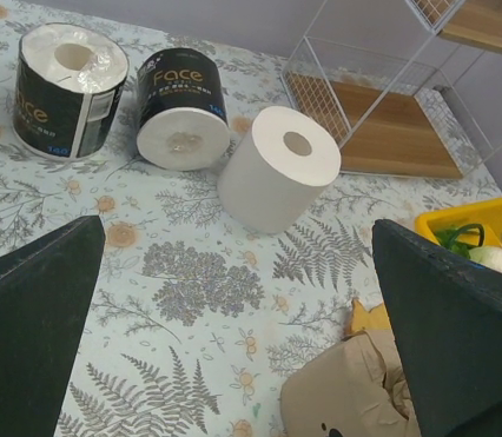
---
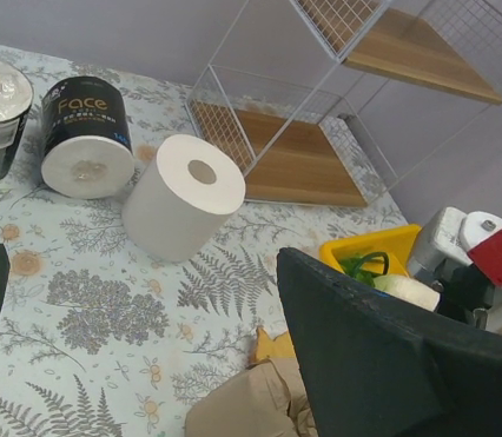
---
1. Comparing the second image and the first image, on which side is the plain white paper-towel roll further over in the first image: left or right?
right
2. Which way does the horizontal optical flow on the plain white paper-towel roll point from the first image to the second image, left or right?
left
